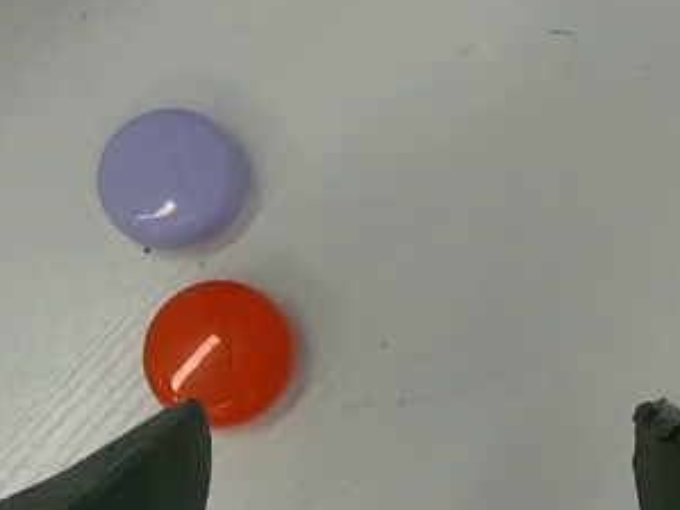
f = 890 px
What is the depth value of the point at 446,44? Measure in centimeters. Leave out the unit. 33.6
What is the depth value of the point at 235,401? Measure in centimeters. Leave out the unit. 28.7
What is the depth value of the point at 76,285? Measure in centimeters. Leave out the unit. 31.8
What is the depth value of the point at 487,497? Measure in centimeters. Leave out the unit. 29.2
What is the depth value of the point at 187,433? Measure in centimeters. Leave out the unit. 13.5
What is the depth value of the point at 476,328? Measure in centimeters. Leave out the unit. 30.7
